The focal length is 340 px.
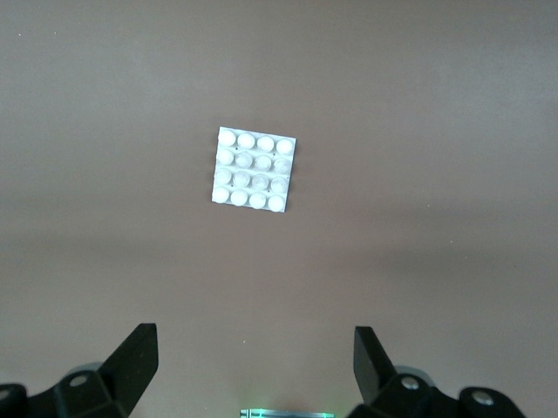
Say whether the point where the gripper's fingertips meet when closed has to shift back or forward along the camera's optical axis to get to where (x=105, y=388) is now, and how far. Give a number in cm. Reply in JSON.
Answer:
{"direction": "back", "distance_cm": 5.5}

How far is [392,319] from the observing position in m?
0.634

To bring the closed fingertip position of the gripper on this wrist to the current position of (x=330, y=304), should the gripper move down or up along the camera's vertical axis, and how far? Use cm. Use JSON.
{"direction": "down", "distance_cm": 11.6}

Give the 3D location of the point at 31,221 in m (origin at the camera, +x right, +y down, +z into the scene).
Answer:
(-0.458, 0.021, 0.613)

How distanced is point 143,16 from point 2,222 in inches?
17.78

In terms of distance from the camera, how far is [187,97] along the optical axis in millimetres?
556

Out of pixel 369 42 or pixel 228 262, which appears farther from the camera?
pixel 228 262

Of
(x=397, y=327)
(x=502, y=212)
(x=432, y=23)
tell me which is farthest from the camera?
(x=397, y=327)

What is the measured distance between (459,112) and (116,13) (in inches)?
22.59

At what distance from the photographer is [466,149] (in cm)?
55.9

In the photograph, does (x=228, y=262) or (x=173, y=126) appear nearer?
(x=173, y=126)

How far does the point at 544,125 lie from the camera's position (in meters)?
0.546

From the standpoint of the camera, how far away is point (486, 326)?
2.068 ft

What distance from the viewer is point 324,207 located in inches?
23.24

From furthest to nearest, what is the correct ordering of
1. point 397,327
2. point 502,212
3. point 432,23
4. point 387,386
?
point 397,327 → point 502,212 → point 432,23 → point 387,386

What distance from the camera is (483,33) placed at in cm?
51.9

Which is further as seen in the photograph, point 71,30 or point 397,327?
point 397,327

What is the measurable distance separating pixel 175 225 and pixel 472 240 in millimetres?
531

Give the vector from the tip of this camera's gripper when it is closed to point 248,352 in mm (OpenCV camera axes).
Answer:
(-54, 219, 497)

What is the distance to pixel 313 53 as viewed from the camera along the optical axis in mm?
534

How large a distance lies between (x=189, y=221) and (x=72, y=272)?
0.827 ft

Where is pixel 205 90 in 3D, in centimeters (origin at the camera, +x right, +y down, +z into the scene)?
(-12.4, -19.8, 55.2)

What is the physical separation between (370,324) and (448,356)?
0.550ft

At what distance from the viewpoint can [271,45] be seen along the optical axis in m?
0.533

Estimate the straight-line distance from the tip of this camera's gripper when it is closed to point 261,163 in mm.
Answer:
423

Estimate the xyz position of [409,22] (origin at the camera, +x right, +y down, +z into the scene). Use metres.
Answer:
(0.199, -0.292, 0.518)

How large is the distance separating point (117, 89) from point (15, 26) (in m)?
0.182
